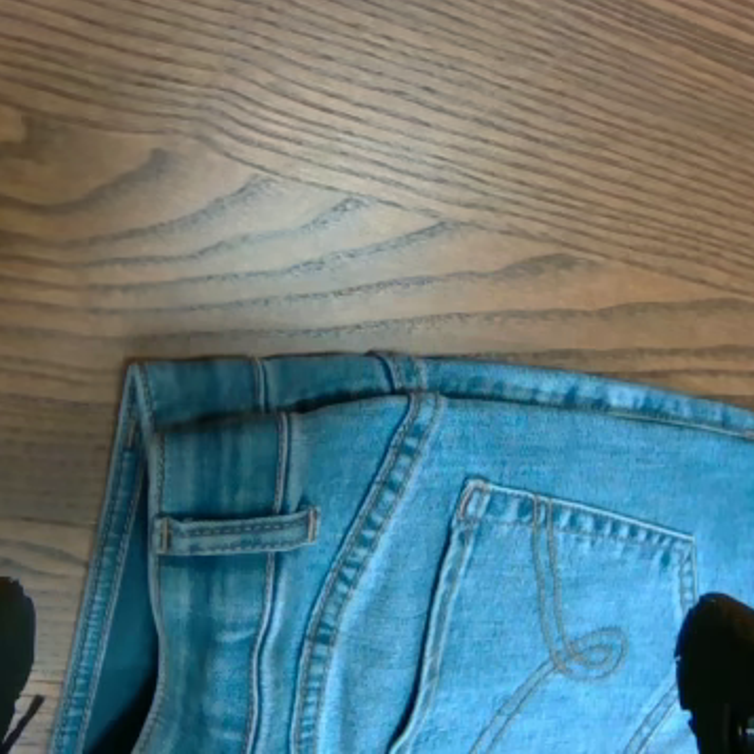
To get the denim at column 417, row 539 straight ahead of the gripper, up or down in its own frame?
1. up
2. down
2
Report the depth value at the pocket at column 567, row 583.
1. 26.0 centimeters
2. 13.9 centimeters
1
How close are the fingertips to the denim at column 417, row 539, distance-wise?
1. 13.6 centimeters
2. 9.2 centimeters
1
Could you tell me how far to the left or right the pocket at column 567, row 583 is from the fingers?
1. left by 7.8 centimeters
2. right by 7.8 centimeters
2
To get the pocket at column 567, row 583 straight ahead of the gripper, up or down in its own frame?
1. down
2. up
1
